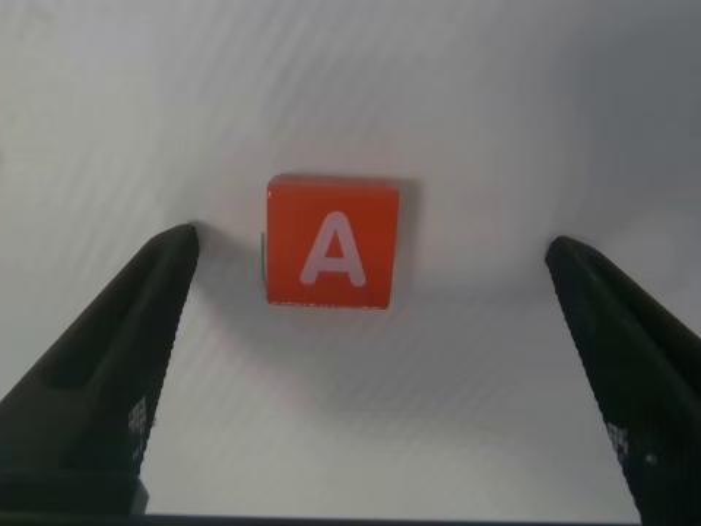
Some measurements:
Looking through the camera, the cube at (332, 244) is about 4 inches away.
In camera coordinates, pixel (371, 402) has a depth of 6 inches.
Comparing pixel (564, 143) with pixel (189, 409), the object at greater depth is pixel (189, 409).
